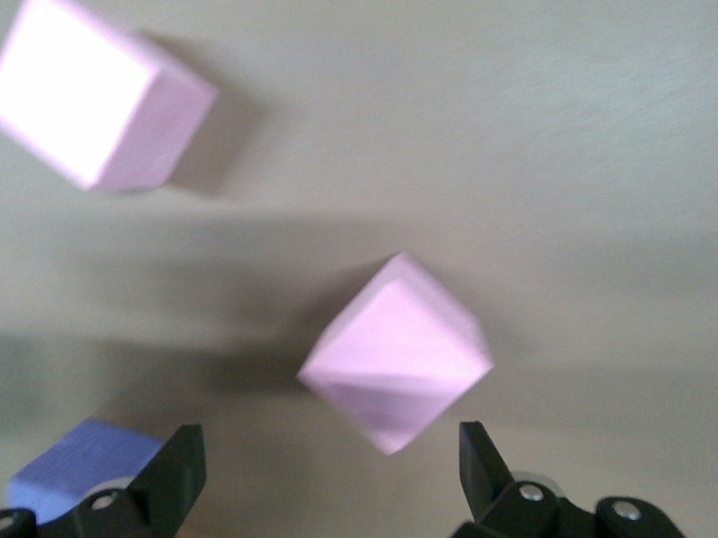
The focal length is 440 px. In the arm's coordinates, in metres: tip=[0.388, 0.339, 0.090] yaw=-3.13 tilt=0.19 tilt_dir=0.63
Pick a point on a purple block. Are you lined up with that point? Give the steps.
Purple block: pixel (402, 352)
Where the gripper would land: (347, 388)
Error right in the picture ≈ 0.024 m
Error up in the picture ≈ 0.018 m
Picture right, in the arm's axes = (cos(yaw), sin(yaw)) = (cos(-3.13), sin(-3.13)) = (-1.000, -0.012)
Picture up, in the arm's axes = (-sin(yaw), cos(yaw)) = (0.012, -1.000)
Move = error right × picture right + error up × picture up = 0.024 × (-1.000, -0.012) + 0.018 × (0.012, -1.000) = (-0.024, -0.018) m
New position = tip + move = (0.388, 0.339) + (-0.024, -0.018) = (0.364, 0.321) m
Length of the move = √((-0.024)² + (-0.018)²) = 0.030 m
Lined up (within 0.02 m)? 0.030 ≥ 0.02, so no
